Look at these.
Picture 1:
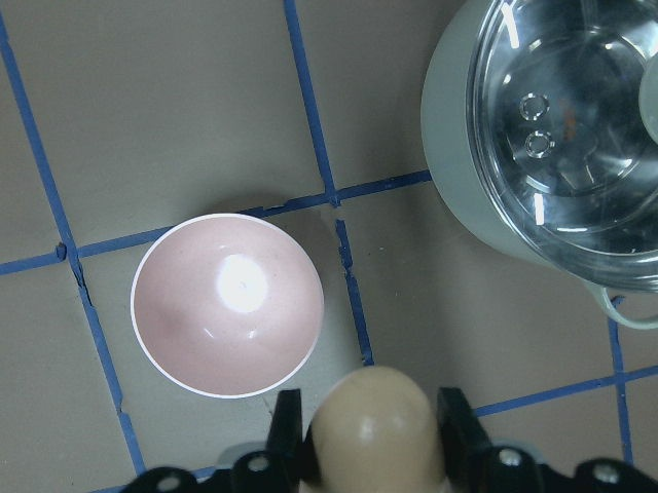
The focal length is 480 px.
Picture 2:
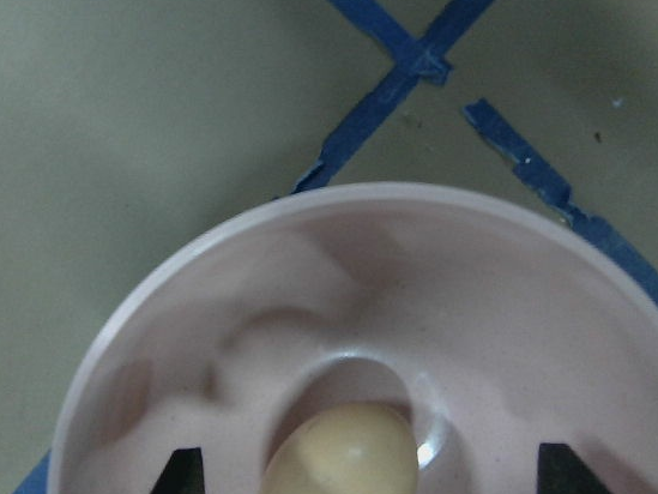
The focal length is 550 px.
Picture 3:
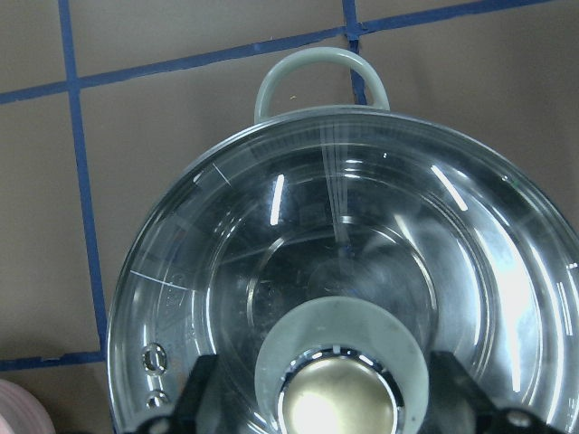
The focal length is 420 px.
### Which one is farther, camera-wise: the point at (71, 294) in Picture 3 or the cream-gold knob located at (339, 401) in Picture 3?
Between the point at (71, 294) in Picture 3 and the cream-gold knob located at (339, 401) in Picture 3, the object deeper in the scene is the point at (71, 294) in Picture 3.

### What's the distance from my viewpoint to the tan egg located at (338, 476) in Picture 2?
Seen from the camera, the tan egg located at (338, 476) in Picture 2 lies at a depth of 15.8 centimeters.

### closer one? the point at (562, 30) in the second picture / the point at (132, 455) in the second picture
Of the point at (562, 30) in the second picture and the point at (132, 455) in the second picture, the one in front from the camera's view is the point at (132, 455) in the second picture.

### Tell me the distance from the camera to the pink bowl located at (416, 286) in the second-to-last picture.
The camera's distance to the pink bowl located at (416, 286) in the second-to-last picture comes out to 16.9 centimeters.

